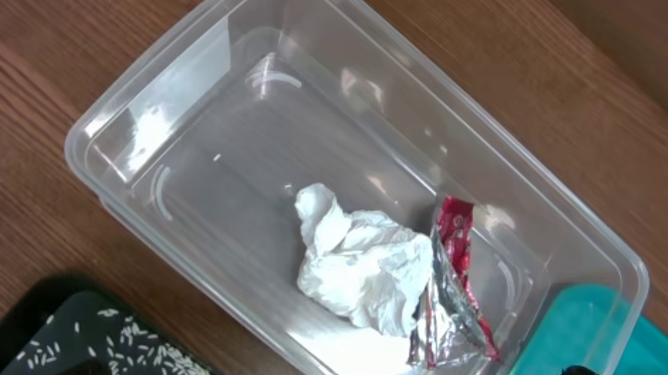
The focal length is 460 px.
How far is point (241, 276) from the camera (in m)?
0.33
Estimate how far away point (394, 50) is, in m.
0.29
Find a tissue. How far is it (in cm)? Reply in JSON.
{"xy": [368, 256], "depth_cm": 31.6}
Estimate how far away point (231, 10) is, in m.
0.27
